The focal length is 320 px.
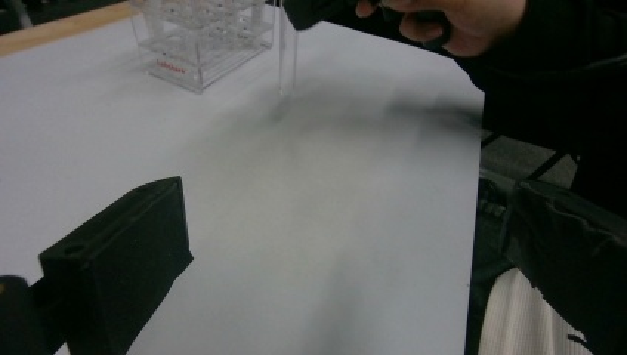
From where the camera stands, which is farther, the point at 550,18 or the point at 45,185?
the point at 550,18

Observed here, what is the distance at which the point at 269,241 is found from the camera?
226mm

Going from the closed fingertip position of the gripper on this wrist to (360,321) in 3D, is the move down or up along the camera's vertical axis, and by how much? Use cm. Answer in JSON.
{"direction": "down", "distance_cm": 8.0}

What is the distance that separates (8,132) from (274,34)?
0.342 metres

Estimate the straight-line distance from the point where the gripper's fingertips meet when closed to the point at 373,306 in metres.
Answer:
0.118

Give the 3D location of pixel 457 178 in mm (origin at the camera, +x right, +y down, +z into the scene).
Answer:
(135, 0, 301)

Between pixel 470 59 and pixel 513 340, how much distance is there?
0.782 ft

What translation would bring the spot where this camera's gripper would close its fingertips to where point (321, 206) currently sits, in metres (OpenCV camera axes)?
(-0.003, 0.015, 0.143)

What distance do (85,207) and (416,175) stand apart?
0.877ft

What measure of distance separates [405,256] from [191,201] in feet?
0.537

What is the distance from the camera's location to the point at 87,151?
263mm

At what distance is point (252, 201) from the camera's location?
24.9 cm

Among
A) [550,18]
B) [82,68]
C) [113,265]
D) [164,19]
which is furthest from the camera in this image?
[82,68]

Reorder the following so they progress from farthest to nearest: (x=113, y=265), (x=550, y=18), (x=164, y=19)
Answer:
1. (x=164, y=19)
2. (x=550, y=18)
3. (x=113, y=265)

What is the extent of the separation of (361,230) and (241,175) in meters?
0.108

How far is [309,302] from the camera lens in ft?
0.652

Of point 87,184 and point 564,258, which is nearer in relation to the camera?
point 564,258

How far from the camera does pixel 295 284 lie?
0.675 ft

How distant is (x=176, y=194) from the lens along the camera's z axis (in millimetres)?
83

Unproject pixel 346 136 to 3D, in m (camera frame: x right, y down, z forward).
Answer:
(0.034, -0.042, 0.326)

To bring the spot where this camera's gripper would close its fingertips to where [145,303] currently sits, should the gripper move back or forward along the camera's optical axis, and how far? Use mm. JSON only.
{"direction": "back", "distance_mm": 41}

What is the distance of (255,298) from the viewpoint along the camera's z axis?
7.72 inches

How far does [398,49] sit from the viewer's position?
0.505 metres

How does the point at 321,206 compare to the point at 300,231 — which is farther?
the point at 321,206

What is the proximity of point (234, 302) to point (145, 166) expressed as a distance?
140 mm

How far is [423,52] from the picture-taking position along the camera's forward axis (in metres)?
0.512

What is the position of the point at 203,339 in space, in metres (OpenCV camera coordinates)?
(-0.061, 0.089, 0.176)
